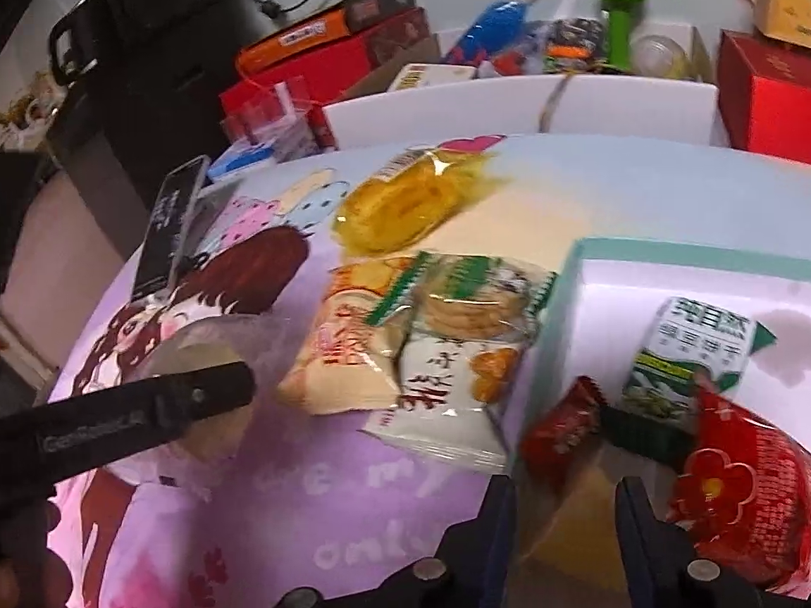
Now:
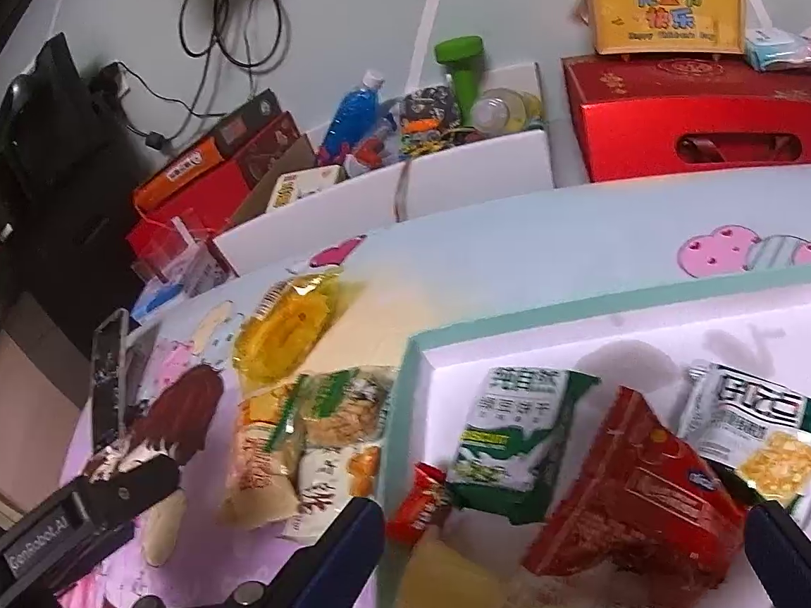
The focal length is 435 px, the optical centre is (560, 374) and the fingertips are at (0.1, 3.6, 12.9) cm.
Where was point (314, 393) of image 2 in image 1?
[446, 271]
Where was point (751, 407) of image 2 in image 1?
out of view
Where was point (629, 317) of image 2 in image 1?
[807, 288]
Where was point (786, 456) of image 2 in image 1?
out of view
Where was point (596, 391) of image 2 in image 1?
[768, 352]
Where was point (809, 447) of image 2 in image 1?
out of view
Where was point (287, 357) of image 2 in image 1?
[402, 231]
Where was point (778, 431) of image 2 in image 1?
out of view
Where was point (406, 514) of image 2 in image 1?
[553, 432]
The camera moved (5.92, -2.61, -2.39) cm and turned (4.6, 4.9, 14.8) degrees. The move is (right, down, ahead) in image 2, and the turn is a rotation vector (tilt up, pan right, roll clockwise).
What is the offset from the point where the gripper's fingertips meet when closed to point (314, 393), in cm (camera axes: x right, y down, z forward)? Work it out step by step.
In image 1: (446, 271)
Lens distortion: too large to triangulate
Depth: about 21.4 cm
Right of the camera: about -13.7 cm
Down from the camera: about 1.0 cm
From the fingertips = (right, down, depth) - fingertips = (-13.7, 1.0, 21.4) - (0.1, 3.6, 12.9) = (-13.8, -2.6, 8.5) cm
Between the fingers? no
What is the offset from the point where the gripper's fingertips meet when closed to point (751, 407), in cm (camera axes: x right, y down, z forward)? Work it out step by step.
In image 1: out of view, so can't triangulate
Depth: about 17.2 cm
Right of the camera: about 8.1 cm
Down from the camera: about 1.4 cm
From the fingertips = (right, down, depth) - fingertips = (8.1, 1.4, 17.2) - (0.1, 3.6, 12.9) = (8.0, -2.2, 4.3) cm
Between the fingers? no
